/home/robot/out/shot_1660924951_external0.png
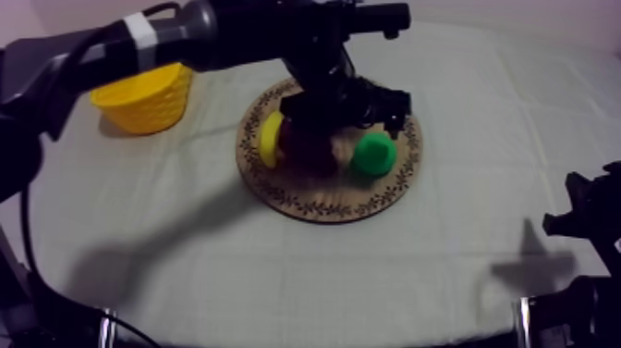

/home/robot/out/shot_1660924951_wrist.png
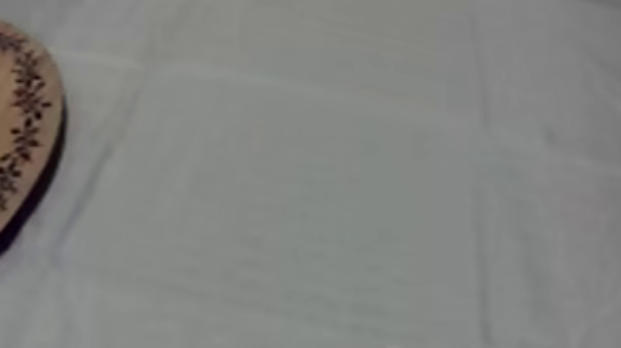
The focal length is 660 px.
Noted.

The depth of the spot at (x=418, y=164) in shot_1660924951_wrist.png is 395 mm.
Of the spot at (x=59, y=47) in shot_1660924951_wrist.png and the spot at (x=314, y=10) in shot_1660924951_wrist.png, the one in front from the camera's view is the spot at (x=59, y=47) in shot_1660924951_wrist.png.
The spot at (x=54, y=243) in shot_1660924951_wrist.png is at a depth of 313 mm.
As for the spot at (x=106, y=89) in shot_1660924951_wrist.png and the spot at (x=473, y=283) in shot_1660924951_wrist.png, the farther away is the spot at (x=106, y=89) in shot_1660924951_wrist.png.
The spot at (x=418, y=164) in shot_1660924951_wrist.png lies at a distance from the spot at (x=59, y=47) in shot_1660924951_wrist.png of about 261 mm.
